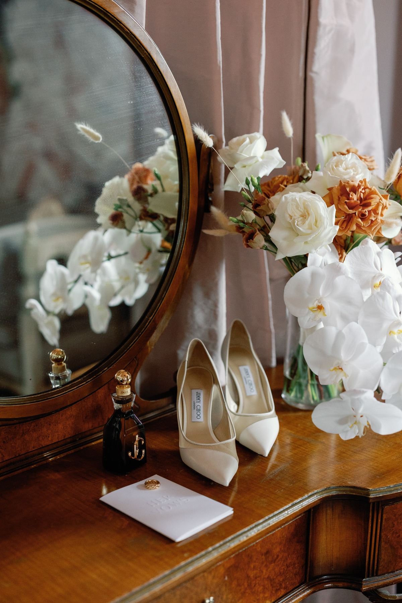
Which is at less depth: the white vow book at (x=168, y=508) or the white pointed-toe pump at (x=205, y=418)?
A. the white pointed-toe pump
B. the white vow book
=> B
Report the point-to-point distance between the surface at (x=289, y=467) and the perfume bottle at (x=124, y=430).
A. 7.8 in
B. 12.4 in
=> A
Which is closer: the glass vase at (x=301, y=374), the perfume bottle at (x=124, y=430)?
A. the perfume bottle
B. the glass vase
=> A
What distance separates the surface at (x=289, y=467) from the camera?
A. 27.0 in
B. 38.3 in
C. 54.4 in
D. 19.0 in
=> B
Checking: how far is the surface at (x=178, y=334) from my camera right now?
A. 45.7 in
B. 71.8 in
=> A
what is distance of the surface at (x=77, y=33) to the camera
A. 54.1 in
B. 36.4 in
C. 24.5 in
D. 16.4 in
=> B
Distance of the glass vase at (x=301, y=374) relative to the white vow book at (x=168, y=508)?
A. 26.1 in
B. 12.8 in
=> B
